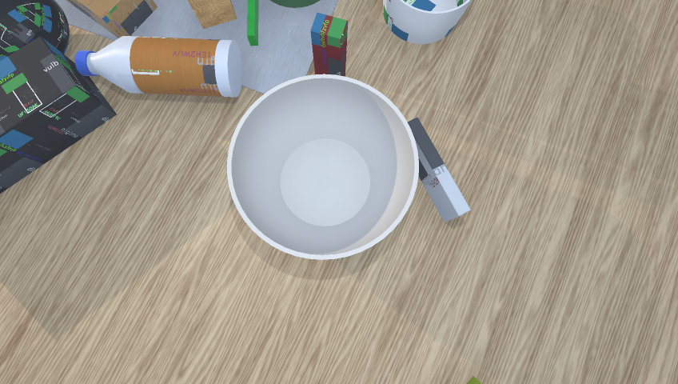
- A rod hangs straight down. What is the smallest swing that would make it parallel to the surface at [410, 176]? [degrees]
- 6 degrees.
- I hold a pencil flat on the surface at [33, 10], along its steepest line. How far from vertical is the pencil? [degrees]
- 38 degrees.
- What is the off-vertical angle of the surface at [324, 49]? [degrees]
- 0 degrees.
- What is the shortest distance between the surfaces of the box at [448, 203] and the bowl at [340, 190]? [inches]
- 0.6 inches.
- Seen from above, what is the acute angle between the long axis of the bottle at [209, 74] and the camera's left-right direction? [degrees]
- 2 degrees.
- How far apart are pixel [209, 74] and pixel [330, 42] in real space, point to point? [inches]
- 6.0 inches.
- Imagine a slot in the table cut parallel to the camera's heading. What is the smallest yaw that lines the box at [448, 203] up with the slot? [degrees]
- 29 degrees.
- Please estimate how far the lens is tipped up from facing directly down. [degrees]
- 11 degrees.
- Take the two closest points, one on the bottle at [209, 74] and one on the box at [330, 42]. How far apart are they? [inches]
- 3.9 inches.
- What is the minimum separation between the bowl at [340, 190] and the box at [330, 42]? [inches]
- 0.9 inches.
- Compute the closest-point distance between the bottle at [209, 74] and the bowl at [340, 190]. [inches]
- 2.4 inches.
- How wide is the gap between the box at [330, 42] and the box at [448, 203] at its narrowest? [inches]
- 3.9 inches.
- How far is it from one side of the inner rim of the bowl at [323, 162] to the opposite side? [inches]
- 7.4 inches.
